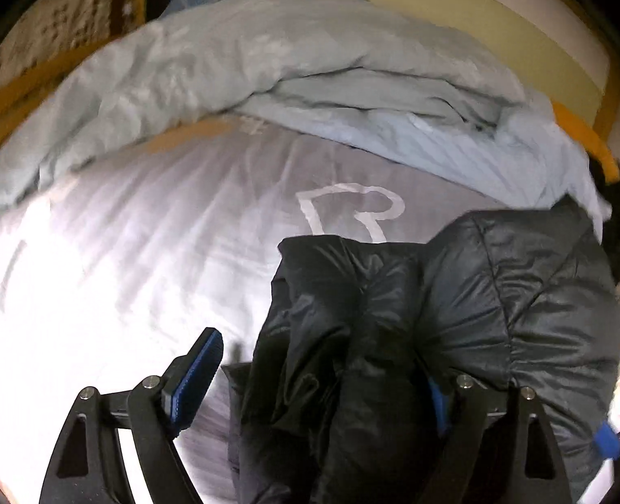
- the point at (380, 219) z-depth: 24.0 centimetres.
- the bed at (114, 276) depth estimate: 15.1 centimetres.
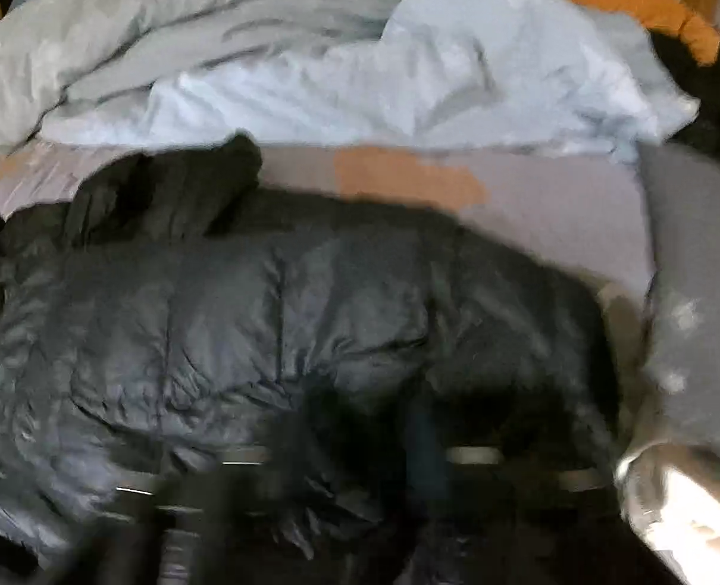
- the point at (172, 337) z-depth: 14.5 centimetres.
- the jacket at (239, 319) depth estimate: 14.3 centimetres.
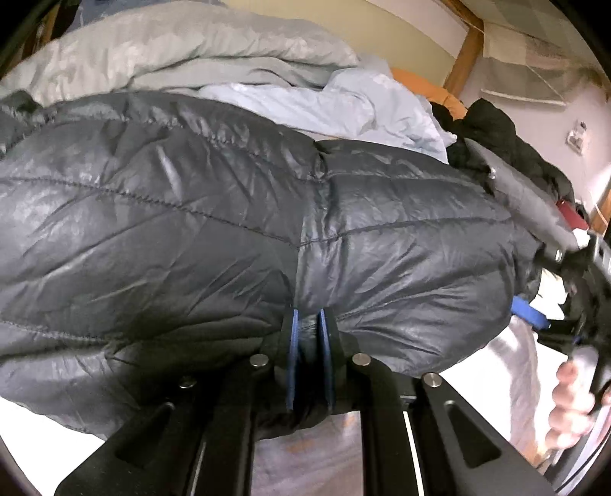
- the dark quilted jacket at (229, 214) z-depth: 12.2 centimetres.
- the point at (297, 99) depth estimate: 36.2 centimetres.
